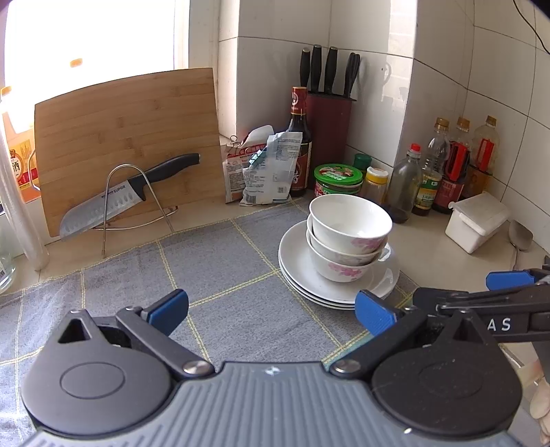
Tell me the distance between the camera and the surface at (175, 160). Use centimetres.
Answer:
About 39.6 centimetres.
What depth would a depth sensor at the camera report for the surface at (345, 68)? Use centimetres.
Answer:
About 50.1 centimetres.
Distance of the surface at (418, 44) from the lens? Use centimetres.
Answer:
About 34.1 centimetres.
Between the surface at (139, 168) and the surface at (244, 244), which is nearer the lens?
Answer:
The surface at (139, 168).
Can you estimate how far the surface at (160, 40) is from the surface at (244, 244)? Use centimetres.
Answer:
About 55.8 centimetres.
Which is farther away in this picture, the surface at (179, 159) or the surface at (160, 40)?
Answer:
The surface at (160, 40).
